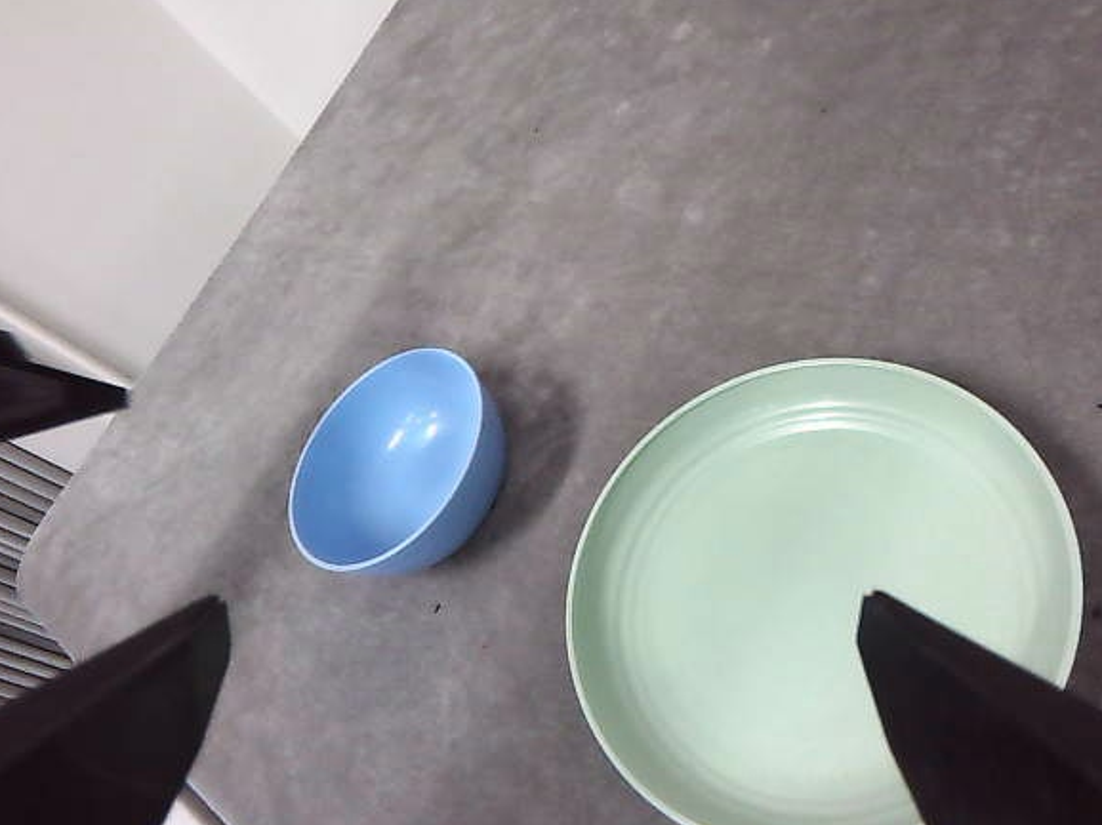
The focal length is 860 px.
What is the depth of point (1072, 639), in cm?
27.7
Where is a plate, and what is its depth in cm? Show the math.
Location: (826, 597)
Opposite edges: (637, 790), (995, 412)
Size in pixels = √((995 − 637)² + (790 − 412)²) = 521 px
Actual size ≈ 19.7 cm
Depth = focal length × actual size ÷ size in pixels = 860 × 19.7 ÷ 521 = 32.5 cm
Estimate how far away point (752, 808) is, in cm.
32.2
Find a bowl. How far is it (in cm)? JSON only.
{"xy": [397, 458], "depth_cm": 52.7}
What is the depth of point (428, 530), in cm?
42.5
